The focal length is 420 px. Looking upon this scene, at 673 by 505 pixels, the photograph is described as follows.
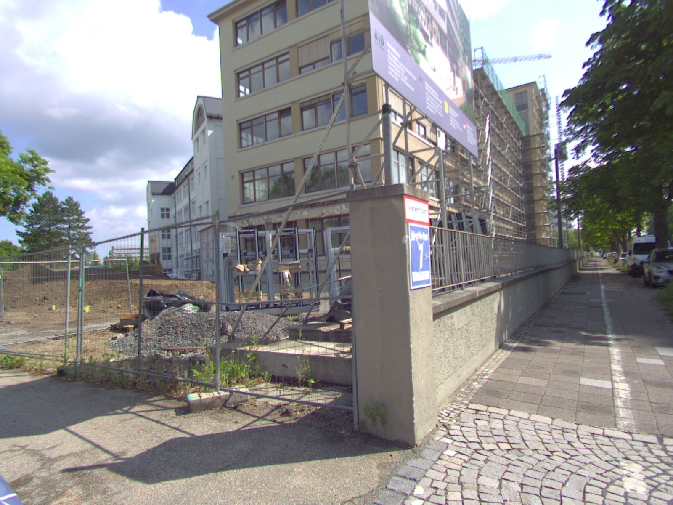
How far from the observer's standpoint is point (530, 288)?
954cm

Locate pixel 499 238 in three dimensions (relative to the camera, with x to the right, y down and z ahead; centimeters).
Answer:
(286, -24, 763)

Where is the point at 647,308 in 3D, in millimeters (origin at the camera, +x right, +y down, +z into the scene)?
(7632, 1347, 10935)

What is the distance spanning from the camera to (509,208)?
193ft

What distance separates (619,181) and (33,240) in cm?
8507

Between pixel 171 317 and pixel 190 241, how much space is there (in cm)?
6349

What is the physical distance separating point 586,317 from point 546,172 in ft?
214

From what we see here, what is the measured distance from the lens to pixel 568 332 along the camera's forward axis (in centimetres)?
777

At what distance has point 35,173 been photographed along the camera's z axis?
22.9 metres

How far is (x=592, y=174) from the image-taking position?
22061 mm

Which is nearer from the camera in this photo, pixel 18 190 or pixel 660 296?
pixel 660 296

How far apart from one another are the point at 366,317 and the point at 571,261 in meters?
21.0

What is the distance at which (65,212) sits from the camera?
75144mm

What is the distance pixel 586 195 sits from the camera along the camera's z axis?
23.9 meters

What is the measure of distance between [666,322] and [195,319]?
31.9ft

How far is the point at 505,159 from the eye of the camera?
185 ft

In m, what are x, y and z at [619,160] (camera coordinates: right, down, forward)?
(13.82, -4.41, 21.63)

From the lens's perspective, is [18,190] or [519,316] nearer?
[519,316]

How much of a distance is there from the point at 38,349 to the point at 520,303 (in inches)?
393

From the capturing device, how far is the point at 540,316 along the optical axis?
393 inches

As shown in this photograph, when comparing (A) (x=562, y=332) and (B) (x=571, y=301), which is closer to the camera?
(A) (x=562, y=332)

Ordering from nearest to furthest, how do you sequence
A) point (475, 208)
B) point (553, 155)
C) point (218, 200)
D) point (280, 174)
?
point (280, 174) < point (475, 208) < point (218, 200) < point (553, 155)

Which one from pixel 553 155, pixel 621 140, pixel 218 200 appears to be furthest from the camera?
pixel 553 155
